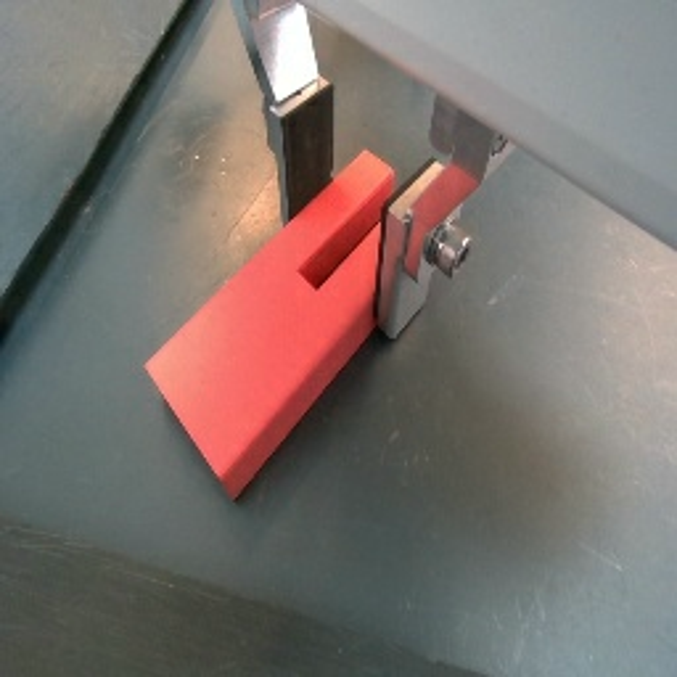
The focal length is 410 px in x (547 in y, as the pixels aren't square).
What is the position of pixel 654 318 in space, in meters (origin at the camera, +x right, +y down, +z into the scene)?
(0.108, -0.005, 0.136)

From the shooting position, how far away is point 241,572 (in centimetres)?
11.2

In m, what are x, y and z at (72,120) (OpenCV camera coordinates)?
(-0.113, -0.072, 0.179)

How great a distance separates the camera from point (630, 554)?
0.106 m

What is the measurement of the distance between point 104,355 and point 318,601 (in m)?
0.099

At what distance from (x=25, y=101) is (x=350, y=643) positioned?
19.6 cm

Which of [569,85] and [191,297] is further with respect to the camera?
[191,297]

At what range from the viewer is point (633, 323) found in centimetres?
13.5

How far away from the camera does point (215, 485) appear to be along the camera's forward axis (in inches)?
4.84

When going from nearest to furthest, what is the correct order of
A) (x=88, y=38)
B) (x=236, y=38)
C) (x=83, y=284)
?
(x=83, y=284) < (x=88, y=38) < (x=236, y=38)

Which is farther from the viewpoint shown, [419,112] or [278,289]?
[419,112]

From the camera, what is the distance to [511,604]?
0.339 ft

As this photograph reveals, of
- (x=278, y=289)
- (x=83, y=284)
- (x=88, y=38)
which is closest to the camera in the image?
(x=278, y=289)

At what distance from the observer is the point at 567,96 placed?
0.062 m

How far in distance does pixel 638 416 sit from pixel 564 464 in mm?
27

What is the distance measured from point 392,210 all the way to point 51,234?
0.468 ft

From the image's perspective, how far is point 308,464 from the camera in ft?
0.405

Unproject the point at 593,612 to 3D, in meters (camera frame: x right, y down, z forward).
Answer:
(0.065, 0.051, 0.101)

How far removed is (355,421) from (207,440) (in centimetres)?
4.4

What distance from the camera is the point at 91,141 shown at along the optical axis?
182mm

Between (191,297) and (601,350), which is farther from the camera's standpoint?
(191,297)

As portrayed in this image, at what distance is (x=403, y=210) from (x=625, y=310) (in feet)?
0.283

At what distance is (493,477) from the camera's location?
11.7 cm
